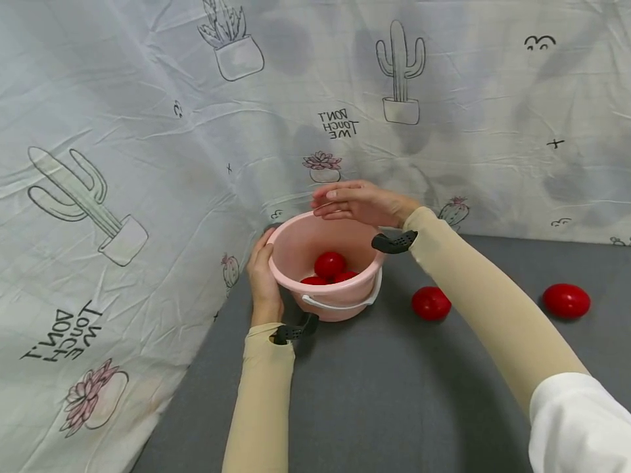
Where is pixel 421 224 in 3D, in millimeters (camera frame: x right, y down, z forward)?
(145, -18, 407)

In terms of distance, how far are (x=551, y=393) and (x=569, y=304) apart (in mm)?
327

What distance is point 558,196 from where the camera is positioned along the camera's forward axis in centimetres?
54.4

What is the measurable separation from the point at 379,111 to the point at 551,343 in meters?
0.442

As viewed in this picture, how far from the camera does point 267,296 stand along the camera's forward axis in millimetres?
452

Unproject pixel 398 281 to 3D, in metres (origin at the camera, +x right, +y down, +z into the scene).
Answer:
(0.164, 0.098, 0.590)

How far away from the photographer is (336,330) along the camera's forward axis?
545 millimetres

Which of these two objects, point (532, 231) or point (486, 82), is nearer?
point (486, 82)

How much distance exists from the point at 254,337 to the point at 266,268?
0.348 feet

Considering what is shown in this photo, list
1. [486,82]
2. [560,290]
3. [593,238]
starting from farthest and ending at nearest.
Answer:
1. [593,238]
2. [560,290]
3. [486,82]

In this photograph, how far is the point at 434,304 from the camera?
0.509 metres

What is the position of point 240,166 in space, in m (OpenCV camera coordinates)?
(-0.146, -0.154, 0.623)

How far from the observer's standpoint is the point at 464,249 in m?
0.366

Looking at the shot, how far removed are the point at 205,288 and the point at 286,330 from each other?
194mm

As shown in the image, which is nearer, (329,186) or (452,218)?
(329,186)

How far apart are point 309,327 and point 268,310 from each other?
68 millimetres

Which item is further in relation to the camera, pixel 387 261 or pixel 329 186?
pixel 387 261

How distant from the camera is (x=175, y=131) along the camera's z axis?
0.420m

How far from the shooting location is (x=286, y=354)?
17.16 inches

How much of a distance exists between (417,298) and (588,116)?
1.343ft

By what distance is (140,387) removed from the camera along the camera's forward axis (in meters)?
0.447

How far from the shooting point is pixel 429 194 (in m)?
0.621

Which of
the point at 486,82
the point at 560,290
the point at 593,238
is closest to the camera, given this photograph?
the point at 486,82
